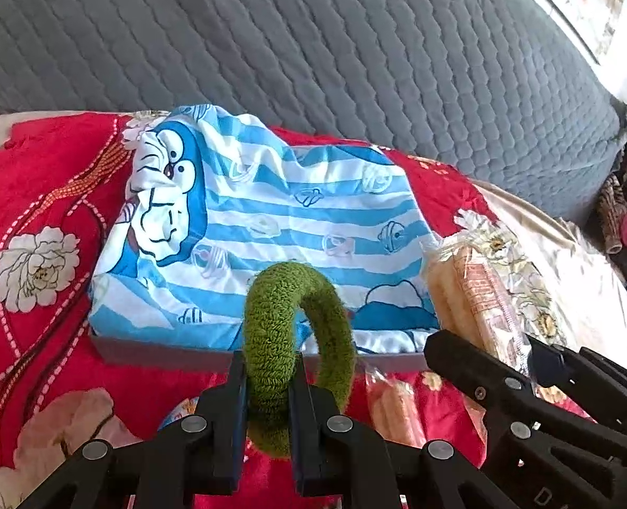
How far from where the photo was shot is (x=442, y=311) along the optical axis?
135 mm

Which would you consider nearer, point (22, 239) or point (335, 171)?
point (22, 239)

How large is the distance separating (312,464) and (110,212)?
295mm

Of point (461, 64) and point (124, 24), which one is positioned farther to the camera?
point (461, 64)

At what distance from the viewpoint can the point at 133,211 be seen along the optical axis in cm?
21.7

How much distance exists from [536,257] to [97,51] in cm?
91.1

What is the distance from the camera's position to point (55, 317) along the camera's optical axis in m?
0.185

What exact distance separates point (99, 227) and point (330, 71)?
1.559 ft

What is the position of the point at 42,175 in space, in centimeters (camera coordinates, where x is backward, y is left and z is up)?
(-26.1, 29.5, 9.6)

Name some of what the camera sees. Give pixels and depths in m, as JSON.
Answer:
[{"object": "blue-and-white striped cartoon cloth", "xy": [275, 211], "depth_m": 0.351}, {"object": "shallow grey box", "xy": [170, 356], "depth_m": 0.188}, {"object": "grey quilted headboard cover", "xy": [275, 32], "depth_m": 0.460}]

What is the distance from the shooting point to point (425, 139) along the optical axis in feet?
2.171

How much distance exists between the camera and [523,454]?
6.0 centimetres

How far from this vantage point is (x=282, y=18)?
1.468 feet

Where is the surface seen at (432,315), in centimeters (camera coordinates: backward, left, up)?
(-28.0, -11.0, -5.4)

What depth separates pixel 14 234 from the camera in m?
0.202

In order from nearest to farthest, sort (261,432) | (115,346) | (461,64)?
(261,432)
(115,346)
(461,64)

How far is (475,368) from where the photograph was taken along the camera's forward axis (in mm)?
109

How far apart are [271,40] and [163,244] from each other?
1.357ft
